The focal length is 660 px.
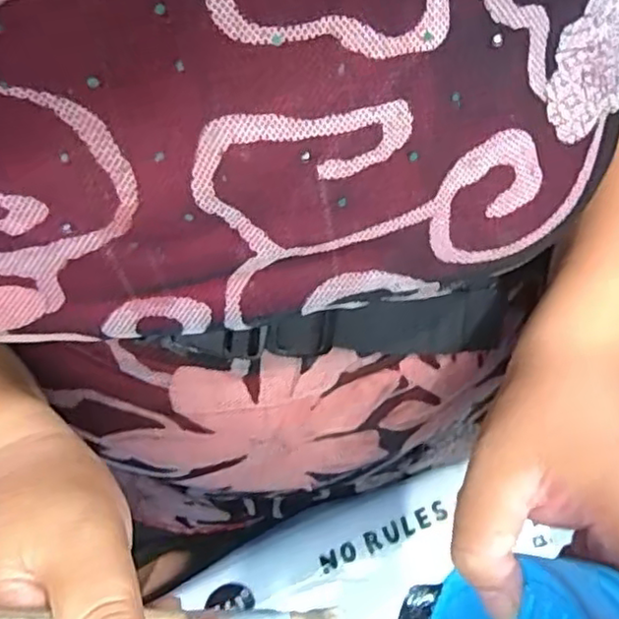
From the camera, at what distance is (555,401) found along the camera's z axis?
9.23 inches

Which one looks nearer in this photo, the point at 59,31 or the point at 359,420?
the point at 59,31

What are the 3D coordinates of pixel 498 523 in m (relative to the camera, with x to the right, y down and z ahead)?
(0.064, 0.071, 0.215)

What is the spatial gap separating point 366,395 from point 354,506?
0.175 meters

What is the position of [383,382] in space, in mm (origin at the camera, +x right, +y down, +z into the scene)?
(37, 35, 312)

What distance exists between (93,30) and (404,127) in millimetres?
83

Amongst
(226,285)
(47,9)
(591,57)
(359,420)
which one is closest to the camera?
(47,9)

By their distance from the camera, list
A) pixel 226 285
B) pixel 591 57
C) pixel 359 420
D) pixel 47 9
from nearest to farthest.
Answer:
pixel 47 9, pixel 591 57, pixel 226 285, pixel 359 420

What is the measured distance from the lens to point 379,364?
1.008 feet

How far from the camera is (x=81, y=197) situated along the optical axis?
0.645 feet

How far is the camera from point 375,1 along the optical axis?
0.163 metres

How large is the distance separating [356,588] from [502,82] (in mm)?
345

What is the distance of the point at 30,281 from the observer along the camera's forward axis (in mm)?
223

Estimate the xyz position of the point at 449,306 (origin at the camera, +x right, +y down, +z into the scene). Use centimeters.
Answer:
(6.7, -0.2, 30.5)

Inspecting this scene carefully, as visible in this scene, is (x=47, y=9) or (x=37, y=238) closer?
(x=47, y=9)

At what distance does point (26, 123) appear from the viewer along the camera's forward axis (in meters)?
0.184

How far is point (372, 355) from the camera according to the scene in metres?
0.303

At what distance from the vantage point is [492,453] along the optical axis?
229 mm

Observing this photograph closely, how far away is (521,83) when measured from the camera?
185 mm

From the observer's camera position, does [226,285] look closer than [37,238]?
No

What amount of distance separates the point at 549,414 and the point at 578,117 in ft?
0.338

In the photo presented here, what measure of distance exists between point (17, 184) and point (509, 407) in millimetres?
177
